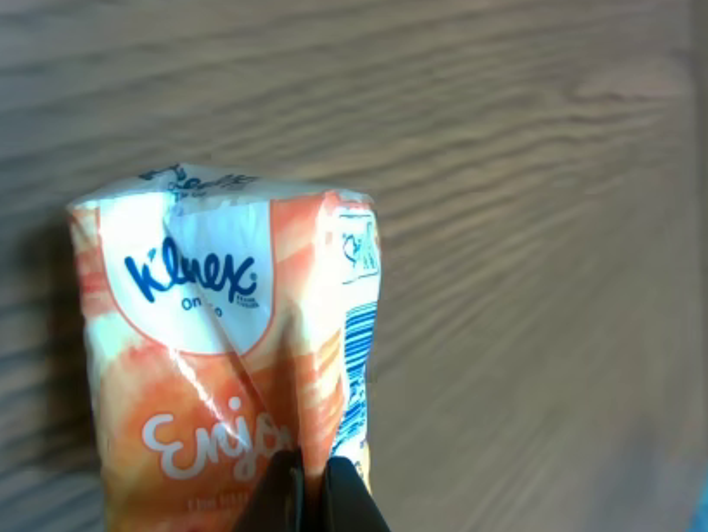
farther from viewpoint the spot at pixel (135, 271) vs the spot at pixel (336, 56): the spot at pixel (336, 56)
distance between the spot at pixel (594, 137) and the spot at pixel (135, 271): 313 millimeters
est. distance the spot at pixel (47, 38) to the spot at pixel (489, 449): 226 millimeters
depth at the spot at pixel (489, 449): 252 millimeters
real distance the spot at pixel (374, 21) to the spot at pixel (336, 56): 24 millimeters
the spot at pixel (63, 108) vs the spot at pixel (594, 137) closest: the spot at pixel (63, 108)
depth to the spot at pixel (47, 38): 113 millimeters
